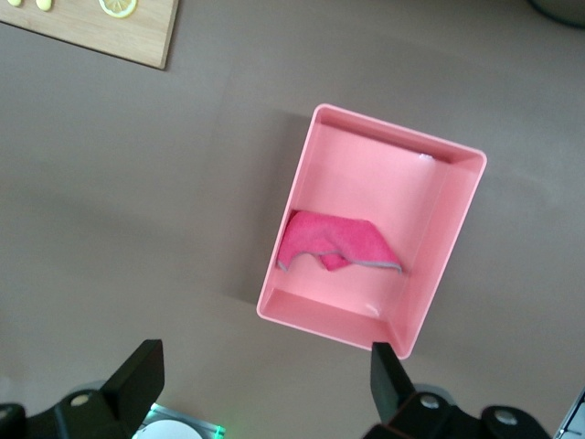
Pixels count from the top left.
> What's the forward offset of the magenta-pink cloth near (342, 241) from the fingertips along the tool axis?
38.3 cm from the fingertips.
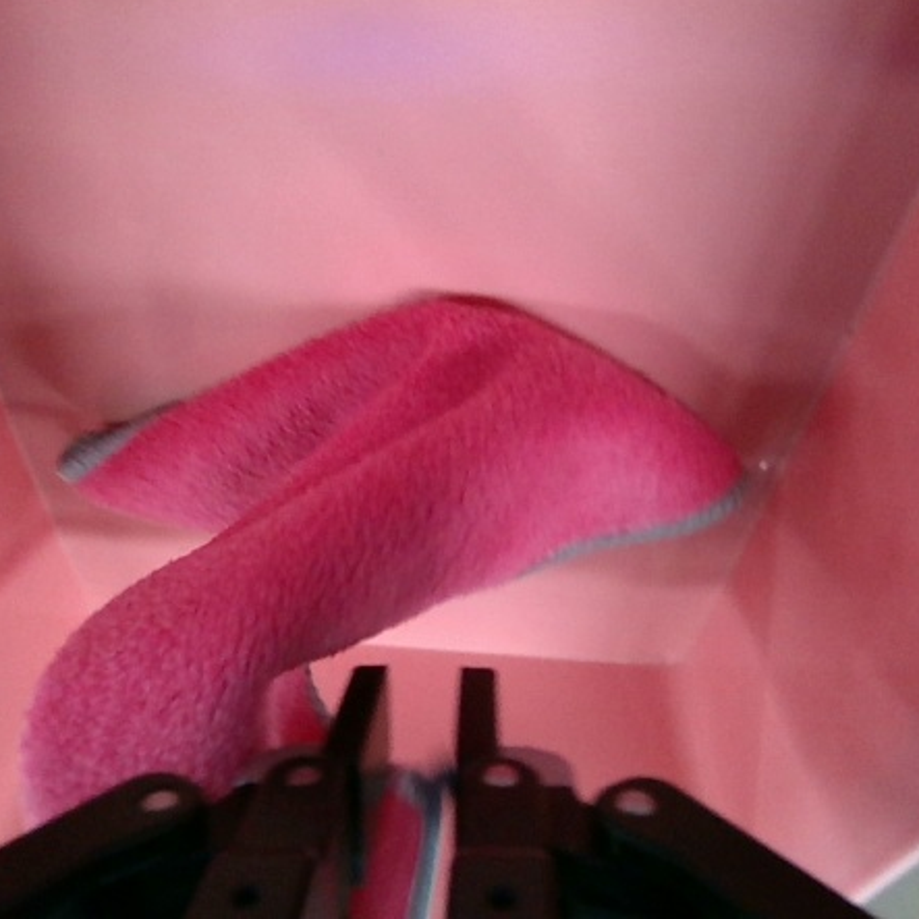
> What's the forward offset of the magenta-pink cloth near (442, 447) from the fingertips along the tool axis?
2.0 cm from the fingertips.
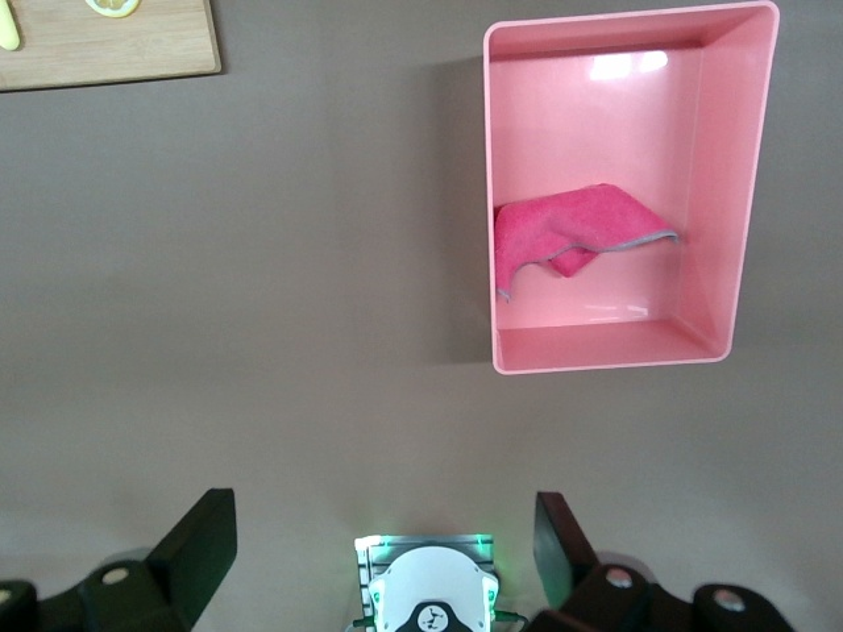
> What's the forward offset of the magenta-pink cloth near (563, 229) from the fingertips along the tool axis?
37.0 cm from the fingertips.
